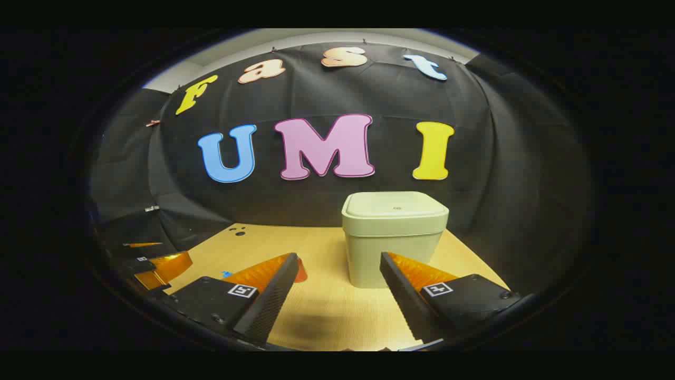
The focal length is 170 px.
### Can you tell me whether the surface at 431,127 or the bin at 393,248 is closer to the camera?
the bin at 393,248

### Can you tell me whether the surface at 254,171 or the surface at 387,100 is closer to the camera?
the surface at 387,100

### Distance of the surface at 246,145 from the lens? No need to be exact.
~59 cm

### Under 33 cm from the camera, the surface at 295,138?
no

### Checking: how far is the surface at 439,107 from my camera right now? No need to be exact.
~49 cm

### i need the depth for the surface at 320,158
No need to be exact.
~62 cm

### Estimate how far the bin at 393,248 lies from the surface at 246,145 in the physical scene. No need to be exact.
~66 cm

